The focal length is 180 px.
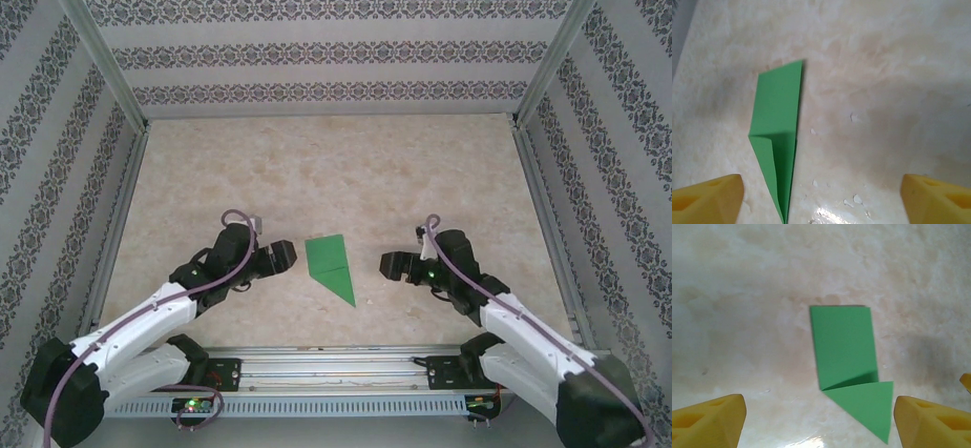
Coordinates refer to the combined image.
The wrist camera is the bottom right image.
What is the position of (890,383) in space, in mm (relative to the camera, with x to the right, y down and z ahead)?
(91, 58, 230)

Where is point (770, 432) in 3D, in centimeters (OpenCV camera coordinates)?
(-4.7, 9.2, 17.7)

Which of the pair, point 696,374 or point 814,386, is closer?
point 696,374

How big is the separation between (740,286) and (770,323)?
0.152ft

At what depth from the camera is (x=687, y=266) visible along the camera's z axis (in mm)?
159

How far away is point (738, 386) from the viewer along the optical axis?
6.62 inches

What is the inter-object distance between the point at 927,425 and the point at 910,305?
31.1cm

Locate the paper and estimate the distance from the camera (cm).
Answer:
(845, 350), 24.0 cm

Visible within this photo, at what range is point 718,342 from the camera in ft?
0.54

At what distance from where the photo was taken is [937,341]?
1.218ft

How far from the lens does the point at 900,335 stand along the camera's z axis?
0.31 m

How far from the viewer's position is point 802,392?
20.1 centimetres

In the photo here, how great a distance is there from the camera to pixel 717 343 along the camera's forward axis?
0.16 metres

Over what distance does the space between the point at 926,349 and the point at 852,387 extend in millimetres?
207

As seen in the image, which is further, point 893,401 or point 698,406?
point 893,401

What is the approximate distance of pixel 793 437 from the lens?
188mm

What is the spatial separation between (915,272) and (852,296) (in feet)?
0.63

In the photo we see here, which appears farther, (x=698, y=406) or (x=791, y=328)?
(x=791, y=328)
